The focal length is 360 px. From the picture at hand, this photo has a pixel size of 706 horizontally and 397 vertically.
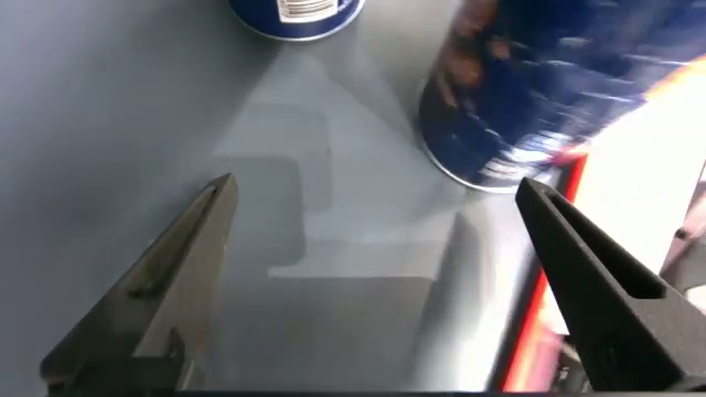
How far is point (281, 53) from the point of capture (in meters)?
0.165

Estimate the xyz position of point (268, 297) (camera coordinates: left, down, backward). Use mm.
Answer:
(31, 34, -132)

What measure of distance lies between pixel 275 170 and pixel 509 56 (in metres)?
0.094

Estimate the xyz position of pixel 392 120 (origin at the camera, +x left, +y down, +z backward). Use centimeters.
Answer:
(-1.6, -3.6, -15.6)

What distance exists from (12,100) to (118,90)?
45 mm

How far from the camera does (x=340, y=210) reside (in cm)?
14.3

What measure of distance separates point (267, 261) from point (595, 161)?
0.474 ft

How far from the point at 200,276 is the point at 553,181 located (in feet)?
0.456

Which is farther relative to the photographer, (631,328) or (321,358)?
(321,358)

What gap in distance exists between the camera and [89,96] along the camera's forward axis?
0.157 m

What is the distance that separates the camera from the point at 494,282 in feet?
0.451

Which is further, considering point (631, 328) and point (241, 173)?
point (241, 173)

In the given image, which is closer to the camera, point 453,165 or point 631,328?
point 631,328

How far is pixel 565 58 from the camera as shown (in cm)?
8.5

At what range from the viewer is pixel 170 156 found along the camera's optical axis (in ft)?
0.488

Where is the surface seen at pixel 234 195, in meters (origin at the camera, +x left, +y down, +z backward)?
(0.040, -0.003, -0.122)

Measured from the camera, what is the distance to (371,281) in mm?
135

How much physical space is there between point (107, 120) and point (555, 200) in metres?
0.177

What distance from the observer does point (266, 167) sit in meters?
0.148

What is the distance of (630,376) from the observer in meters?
0.076

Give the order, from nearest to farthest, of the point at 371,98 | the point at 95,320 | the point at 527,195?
the point at 95,320 → the point at 527,195 → the point at 371,98

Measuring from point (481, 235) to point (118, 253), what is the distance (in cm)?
14.0

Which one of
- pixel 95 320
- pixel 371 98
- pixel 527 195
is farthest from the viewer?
pixel 371 98
